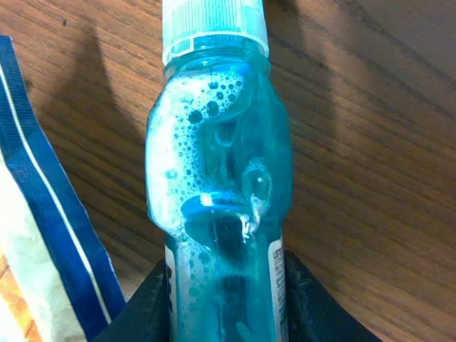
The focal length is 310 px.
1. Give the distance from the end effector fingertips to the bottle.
Approx. 4.3 cm.
